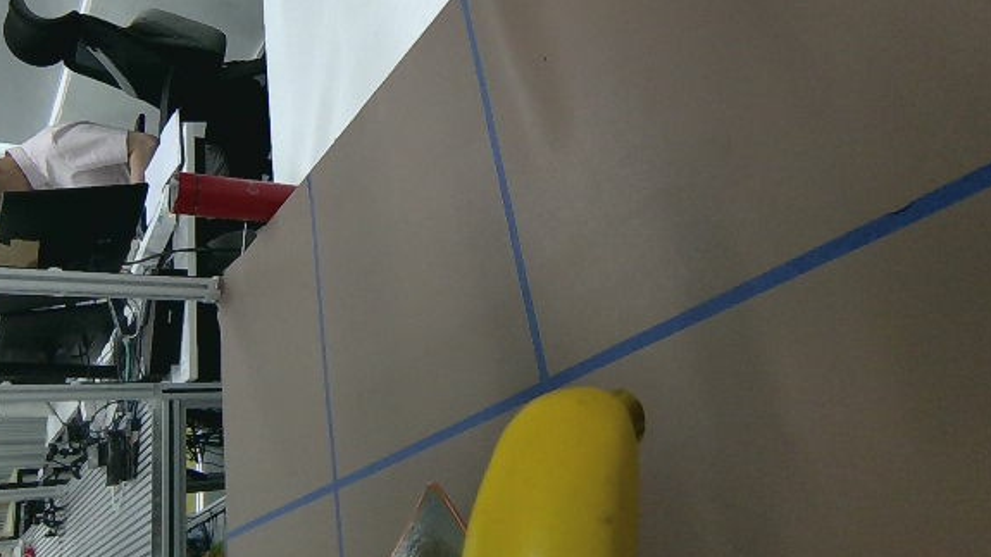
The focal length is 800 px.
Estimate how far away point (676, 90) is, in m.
0.54
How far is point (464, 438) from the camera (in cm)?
70.2
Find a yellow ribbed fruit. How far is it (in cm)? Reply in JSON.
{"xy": [555, 507], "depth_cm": 21.5}
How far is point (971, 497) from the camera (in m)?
0.36
